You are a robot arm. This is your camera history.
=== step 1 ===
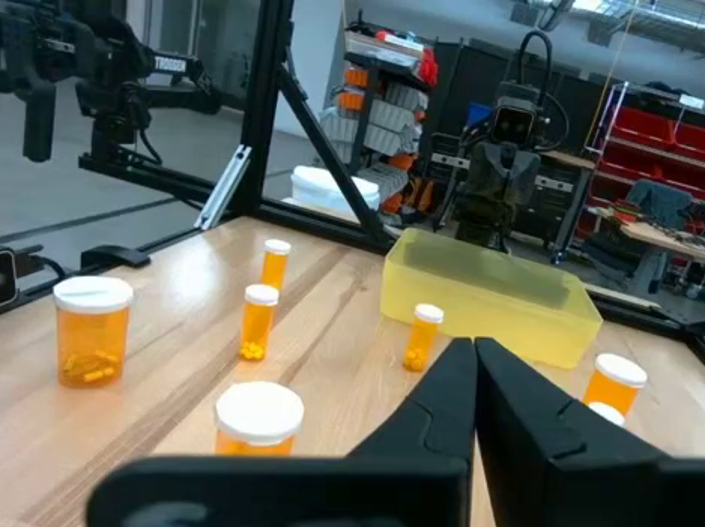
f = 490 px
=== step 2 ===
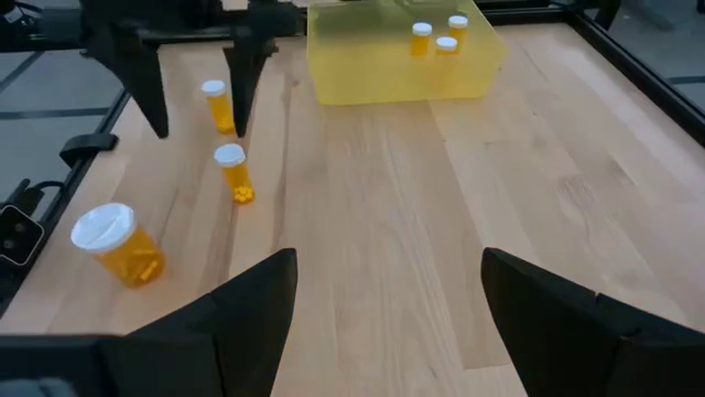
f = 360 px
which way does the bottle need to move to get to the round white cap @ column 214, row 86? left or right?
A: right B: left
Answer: A
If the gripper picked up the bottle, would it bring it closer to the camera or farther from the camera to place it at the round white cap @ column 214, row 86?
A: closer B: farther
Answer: B
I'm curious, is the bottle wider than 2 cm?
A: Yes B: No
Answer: A
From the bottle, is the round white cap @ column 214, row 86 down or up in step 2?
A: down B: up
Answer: B
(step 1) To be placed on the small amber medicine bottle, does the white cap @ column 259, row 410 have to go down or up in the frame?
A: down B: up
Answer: B
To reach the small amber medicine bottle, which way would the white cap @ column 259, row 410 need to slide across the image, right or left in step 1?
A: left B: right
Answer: B
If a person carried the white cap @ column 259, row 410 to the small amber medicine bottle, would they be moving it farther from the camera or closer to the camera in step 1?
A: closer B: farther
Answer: B
